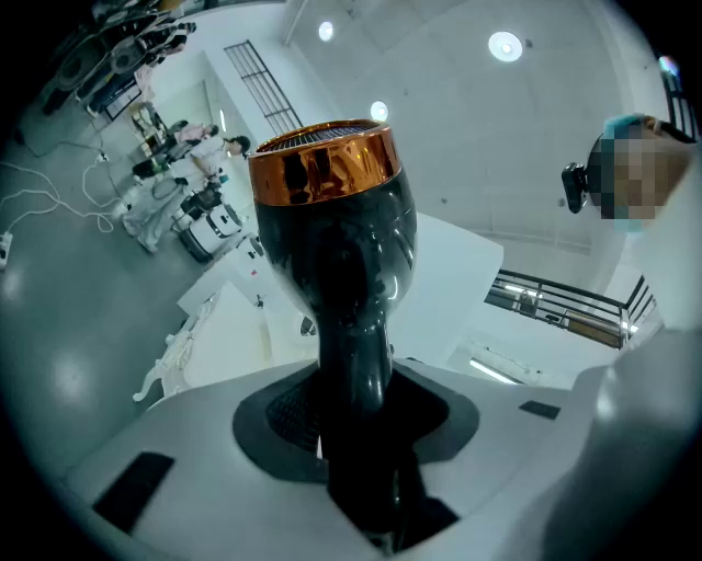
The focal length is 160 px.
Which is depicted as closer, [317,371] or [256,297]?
[317,371]

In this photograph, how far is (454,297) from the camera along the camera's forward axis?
714mm

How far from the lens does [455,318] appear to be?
635mm

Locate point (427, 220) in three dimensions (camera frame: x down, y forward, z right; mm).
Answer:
(-556, 1465, 708)

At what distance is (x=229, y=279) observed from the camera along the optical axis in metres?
1.51

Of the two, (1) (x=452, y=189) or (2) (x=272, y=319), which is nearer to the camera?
(2) (x=272, y=319)

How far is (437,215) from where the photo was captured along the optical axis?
429.4 centimetres

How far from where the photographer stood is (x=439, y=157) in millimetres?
3267

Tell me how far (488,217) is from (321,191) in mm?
5190

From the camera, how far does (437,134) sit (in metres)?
2.92

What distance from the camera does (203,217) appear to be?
2228 millimetres

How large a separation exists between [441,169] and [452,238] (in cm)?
372.6

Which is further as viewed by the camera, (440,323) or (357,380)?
(440,323)

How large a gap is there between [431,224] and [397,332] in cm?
111.9

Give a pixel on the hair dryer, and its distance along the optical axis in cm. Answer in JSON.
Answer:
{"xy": [335, 231], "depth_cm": 6.5}

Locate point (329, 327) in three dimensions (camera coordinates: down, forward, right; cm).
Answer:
(2.4, 8.0, -1.2)

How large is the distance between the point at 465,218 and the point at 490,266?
421.5 cm

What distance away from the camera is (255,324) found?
949mm
